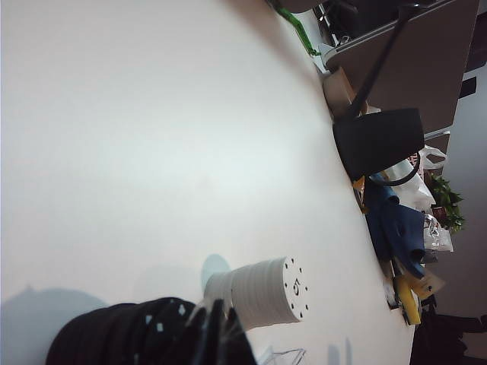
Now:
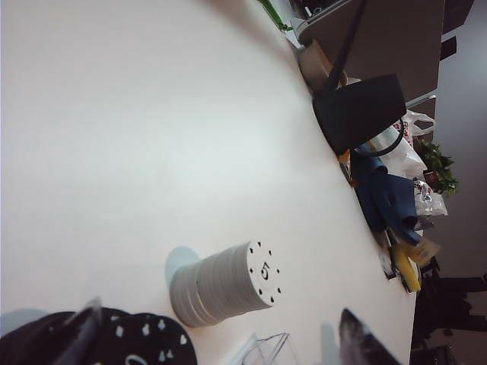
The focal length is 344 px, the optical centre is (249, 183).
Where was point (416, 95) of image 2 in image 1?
[432, 129]
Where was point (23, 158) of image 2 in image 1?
[97, 159]
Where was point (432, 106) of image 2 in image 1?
[445, 141]
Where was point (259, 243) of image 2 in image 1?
[292, 260]
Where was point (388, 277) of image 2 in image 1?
[390, 308]
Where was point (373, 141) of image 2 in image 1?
[387, 170]
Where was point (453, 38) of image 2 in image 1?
[474, 78]
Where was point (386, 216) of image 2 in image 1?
[395, 246]
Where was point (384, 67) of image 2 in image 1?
[404, 99]
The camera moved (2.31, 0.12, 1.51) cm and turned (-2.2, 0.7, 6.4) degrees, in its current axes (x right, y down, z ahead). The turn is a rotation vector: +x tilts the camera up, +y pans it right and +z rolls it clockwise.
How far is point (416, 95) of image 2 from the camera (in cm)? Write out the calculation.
Same point in image 1: (432, 129)
Lens distortion: small
Without the rotation = (432, 129) rotated by (2.2, -0.7, -6.4) degrees = (420, 96)
Disparity in x = 420 - 416 = 4 px, too small to triangulate
Depth ≈ 160.4 cm
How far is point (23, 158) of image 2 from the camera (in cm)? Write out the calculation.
Same point in image 1: (97, 159)
Lens distortion: small
Without the rotation = (97, 159) rotated by (2.2, -0.7, -6.4) degrees = (89, 163)
Disparity in x = 89 - 23 = 66 px
Pixels from centre = 89 - 249 = -160 px
Depth = (focal length * move right - pixels from centre * move ahead) / disparity = (344 * 2.31 - (-160) * 1.51) / 66 = (794.64 - (-241.6)) / 66 = 1036.24 / 66 = 15.7 cm
